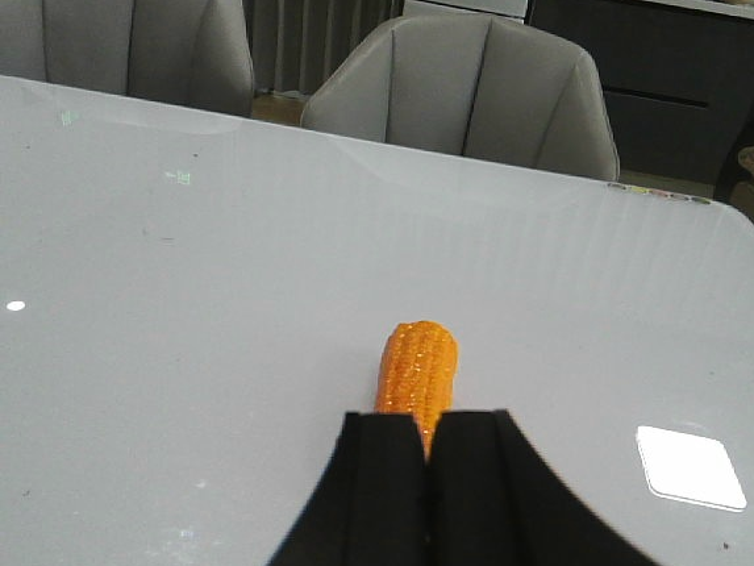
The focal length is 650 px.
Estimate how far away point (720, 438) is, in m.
0.421
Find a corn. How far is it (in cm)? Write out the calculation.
Pixel: (419, 353)
Endpoints: (379, 380), (452, 391)
Size in the image = sqrt((452 - 379)^2 + (391 - 380)^2) = 74 px
Actual size: about 4.2 cm
Depth = focal length * actual size / size in the image = 650 * 4.2 / 74 = 36.9 cm
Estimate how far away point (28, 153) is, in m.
0.663
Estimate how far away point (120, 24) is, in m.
1.144
